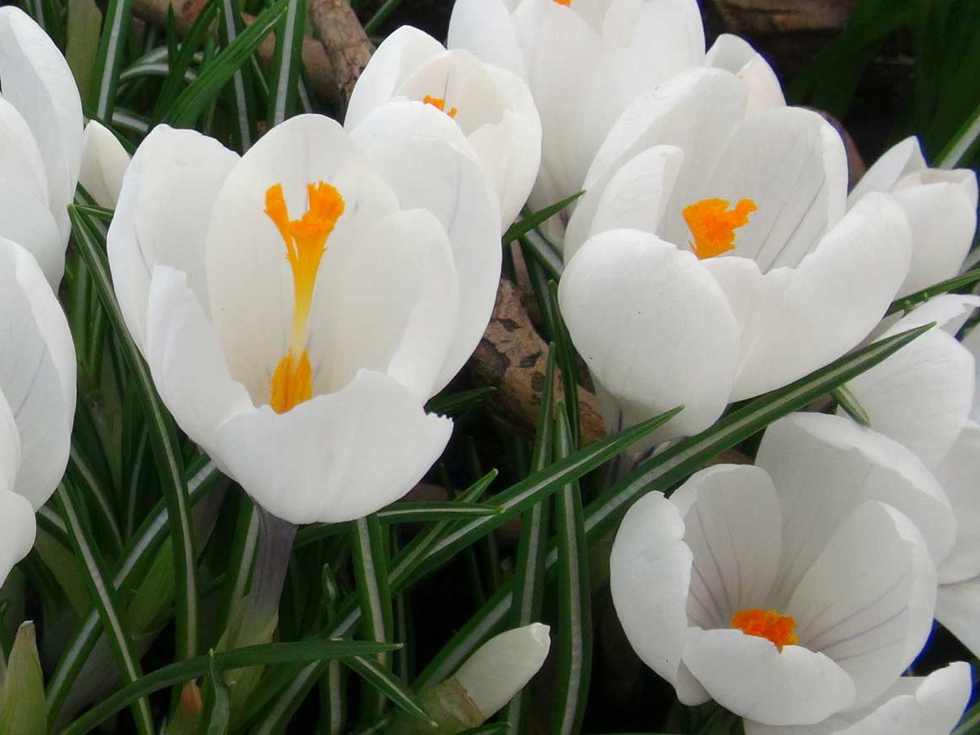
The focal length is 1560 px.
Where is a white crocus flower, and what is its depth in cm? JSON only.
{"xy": [310, 297], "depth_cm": 18.4}
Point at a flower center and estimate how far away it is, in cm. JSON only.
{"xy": [302, 275], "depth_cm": 18.1}
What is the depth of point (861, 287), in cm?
19.8
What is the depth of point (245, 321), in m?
0.192
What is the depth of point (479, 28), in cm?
23.5
